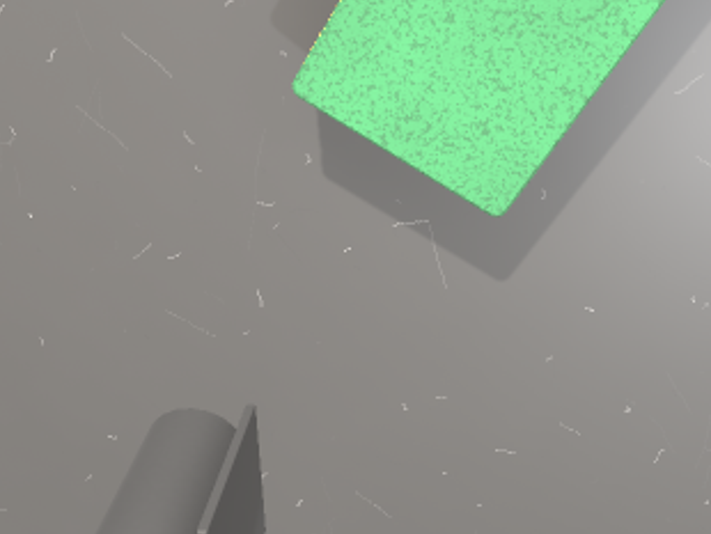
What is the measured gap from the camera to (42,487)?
0.426 metres

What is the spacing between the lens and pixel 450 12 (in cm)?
27.9

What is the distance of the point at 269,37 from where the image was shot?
1.065 ft

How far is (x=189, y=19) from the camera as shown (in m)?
0.326

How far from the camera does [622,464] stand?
384mm

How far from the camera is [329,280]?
1.190 feet
